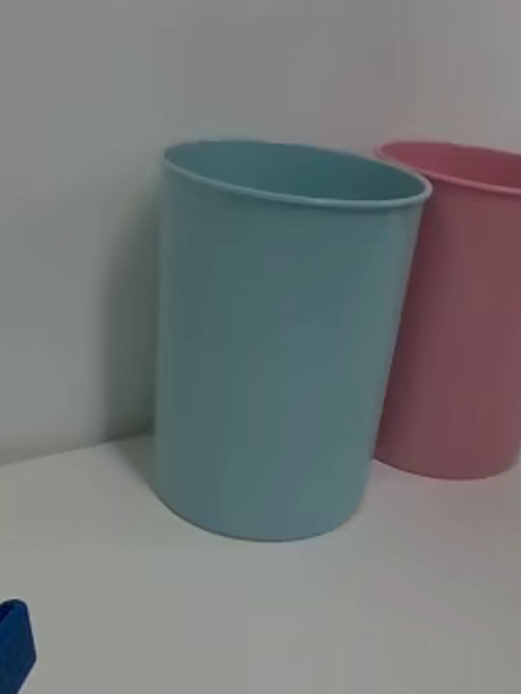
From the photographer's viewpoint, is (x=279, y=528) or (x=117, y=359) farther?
(x=117, y=359)

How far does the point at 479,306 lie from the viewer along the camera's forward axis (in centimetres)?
55.3

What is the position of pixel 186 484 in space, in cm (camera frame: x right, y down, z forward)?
(-4.6, 8.6, 52.4)

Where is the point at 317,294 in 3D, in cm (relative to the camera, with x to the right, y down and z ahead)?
(3.1, -2.8, 45.2)

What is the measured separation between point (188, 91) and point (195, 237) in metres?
0.14

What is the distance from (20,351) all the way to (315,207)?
0.24 metres

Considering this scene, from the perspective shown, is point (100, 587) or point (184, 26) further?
point (184, 26)

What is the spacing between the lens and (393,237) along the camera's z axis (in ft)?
1.50

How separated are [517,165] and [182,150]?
0.27m

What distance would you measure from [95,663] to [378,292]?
24.6cm

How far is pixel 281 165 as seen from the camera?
579 mm

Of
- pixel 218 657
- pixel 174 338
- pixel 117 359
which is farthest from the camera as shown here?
pixel 117 359

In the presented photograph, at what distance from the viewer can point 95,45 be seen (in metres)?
0.51

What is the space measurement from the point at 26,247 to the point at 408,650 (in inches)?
13.12

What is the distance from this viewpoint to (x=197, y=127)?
0.56m

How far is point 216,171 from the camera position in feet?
1.85

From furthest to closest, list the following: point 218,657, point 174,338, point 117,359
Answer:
point 117,359
point 174,338
point 218,657

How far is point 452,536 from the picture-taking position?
21.18 inches

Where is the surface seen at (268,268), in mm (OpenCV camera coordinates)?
(5, -41, 447)

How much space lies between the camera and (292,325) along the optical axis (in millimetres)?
459

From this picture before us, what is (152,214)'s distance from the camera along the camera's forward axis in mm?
571

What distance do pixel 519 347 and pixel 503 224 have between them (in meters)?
0.09
